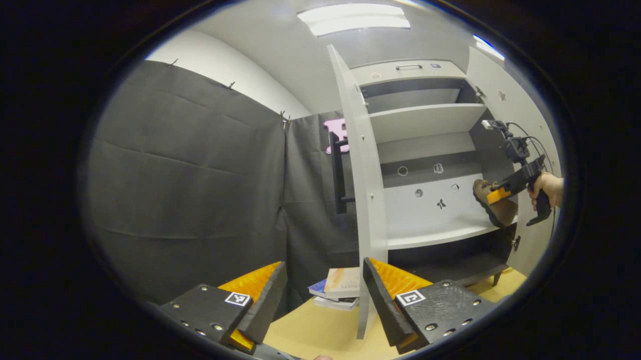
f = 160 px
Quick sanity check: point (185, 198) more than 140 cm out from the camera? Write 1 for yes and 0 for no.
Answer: 0
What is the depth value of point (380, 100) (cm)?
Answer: It's 62.1 cm away.
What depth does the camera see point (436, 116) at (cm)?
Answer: It's roughly 44.1 cm from the lens.
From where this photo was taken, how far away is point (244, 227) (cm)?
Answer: I'd estimate 92.9 cm.
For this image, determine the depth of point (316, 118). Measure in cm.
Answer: 128.9 cm.
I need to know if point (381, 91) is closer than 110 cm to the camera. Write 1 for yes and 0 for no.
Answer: 1
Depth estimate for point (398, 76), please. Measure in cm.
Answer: Close to 44.2 cm.
